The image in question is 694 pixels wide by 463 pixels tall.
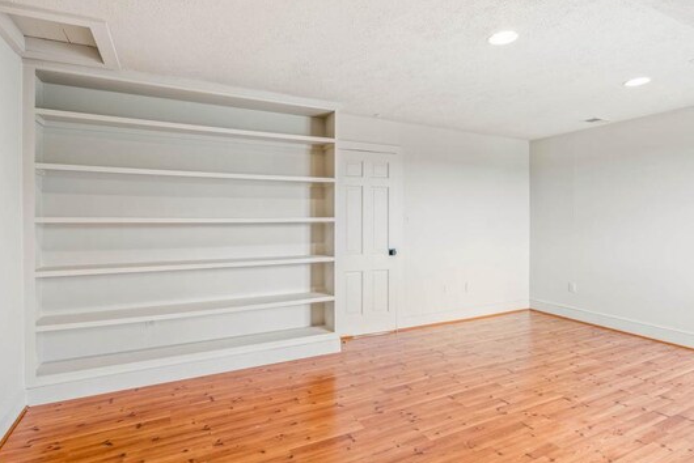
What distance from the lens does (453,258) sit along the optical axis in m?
5.18

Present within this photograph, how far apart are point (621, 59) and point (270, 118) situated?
301 centimetres

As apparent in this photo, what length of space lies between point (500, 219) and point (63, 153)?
16.2 feet

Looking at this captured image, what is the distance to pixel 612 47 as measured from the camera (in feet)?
8.39

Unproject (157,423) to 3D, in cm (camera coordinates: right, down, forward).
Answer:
(-122, 124, 272)

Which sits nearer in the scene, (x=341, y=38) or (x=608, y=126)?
(x=341, y=38)

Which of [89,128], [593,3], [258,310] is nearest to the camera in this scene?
[593,3]

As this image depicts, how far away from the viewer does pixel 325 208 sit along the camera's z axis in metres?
4.27

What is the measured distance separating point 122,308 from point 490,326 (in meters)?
3.95

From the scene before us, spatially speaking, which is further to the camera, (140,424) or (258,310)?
(258,310)

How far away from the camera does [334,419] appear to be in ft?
8.91

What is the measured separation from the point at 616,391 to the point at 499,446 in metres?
1.37

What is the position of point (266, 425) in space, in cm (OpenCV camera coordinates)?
(-51, 125, 266)

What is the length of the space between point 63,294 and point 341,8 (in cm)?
304

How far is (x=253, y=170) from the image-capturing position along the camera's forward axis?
4.00 m

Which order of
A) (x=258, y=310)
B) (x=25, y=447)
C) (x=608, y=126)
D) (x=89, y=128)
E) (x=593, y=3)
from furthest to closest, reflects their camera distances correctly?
(x=608, y=126) > (x=258, y=310) > (x=89, y=128) > (x=25, y=447) > (x=593, y=3)

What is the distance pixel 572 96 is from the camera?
11.9 feet

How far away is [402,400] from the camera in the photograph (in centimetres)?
296

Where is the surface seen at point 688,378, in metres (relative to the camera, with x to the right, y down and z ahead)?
(2.86, 1.23, 3.25)

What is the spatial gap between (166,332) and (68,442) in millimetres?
1222

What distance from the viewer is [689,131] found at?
13.0 ft

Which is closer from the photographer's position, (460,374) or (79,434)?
(79,434)

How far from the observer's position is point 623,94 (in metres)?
3.58
